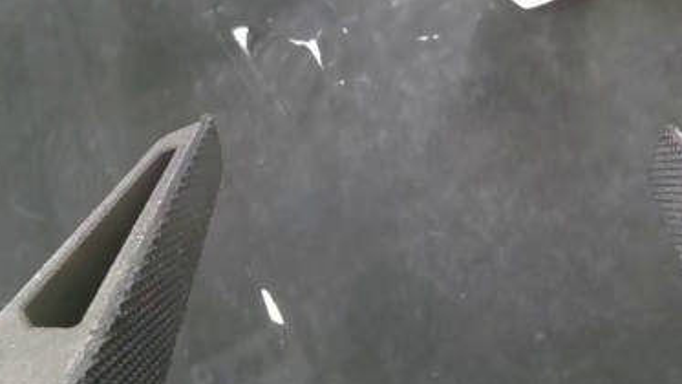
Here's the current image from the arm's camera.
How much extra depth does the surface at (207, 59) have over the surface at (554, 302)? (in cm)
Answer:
9.1 centimetres
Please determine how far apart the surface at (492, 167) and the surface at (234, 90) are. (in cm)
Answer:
13.9 centimetres
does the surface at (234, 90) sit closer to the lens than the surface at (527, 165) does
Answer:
no
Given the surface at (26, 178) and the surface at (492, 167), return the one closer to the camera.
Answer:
the surface at (492, 167)
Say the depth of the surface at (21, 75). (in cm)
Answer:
35.5 centimetres
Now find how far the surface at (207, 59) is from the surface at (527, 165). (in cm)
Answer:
17.8 centimetres
